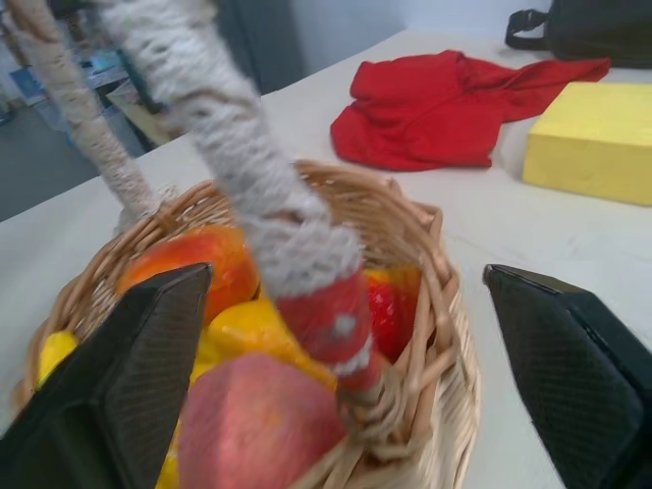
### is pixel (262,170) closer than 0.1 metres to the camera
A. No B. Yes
B. Yes

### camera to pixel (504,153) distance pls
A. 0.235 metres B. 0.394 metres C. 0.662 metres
B. 0.394 metres

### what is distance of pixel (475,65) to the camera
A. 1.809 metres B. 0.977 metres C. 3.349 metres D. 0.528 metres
D. 0.528 metres

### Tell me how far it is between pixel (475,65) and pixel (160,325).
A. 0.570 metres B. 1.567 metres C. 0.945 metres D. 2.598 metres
A. 0.570 metres

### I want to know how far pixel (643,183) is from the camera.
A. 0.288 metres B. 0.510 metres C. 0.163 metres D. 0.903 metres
A. 0.288 metres

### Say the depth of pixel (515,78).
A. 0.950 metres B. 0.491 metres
B. 0.491 metres

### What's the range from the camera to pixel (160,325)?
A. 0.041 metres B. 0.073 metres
B. 0.073 metres

